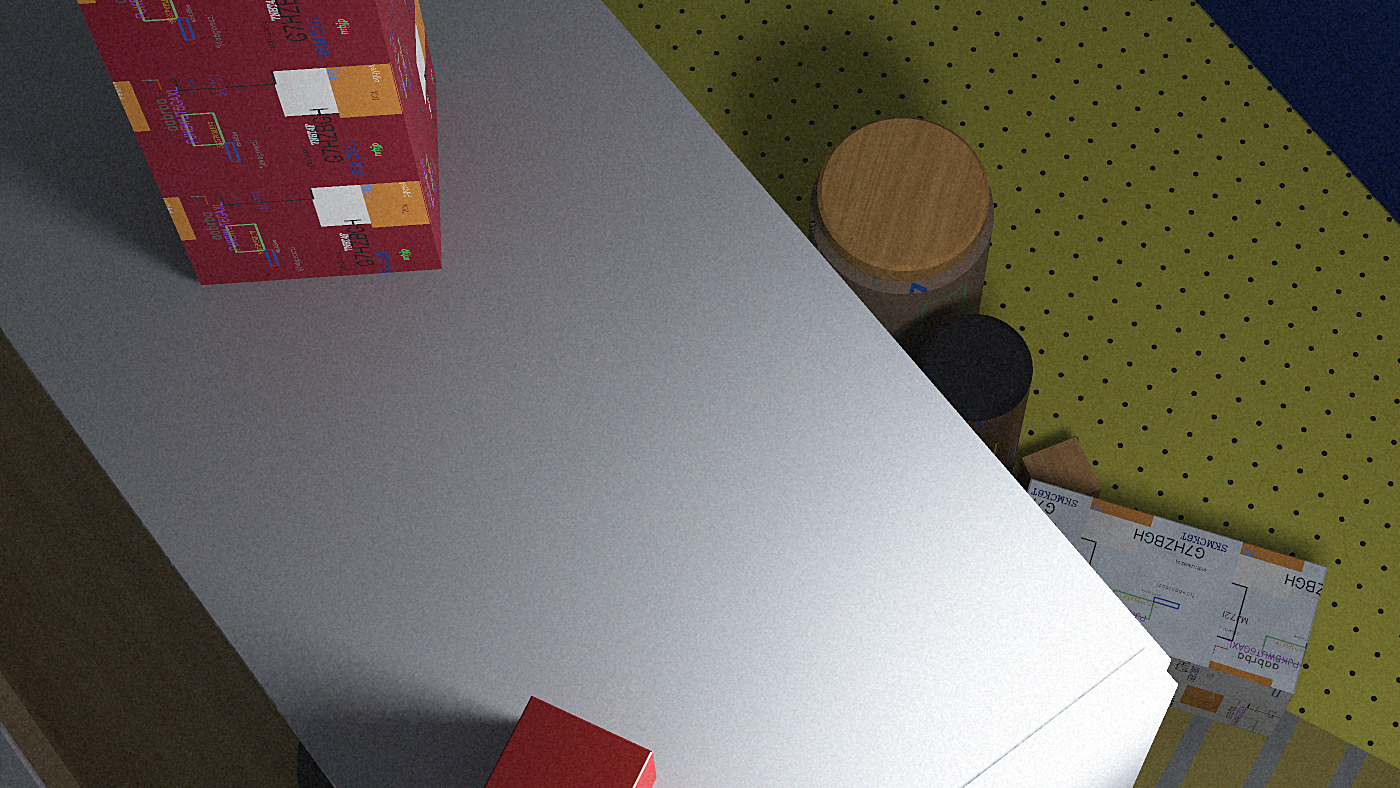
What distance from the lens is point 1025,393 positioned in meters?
1.319

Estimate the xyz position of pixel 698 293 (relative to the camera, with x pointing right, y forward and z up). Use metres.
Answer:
(0.000, 0.883, 0.031)

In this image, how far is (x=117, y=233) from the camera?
2.938 feet

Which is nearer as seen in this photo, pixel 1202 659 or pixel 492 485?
pixel 492 485

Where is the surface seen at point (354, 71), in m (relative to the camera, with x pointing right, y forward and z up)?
(-0.092, 0.771, 0.086)

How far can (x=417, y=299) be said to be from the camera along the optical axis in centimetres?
88.5

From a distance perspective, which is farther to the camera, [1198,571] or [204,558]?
[1198,571]

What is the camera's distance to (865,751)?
0.827 meters

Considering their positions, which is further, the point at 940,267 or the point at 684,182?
the point at 940,267

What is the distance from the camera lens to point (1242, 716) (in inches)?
53.96

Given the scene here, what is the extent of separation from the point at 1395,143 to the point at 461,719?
1.494m

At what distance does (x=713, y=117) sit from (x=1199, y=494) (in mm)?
320

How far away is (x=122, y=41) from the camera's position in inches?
29.49

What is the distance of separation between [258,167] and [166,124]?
3.5 cm

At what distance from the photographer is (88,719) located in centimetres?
94.4

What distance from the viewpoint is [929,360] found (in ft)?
4.337
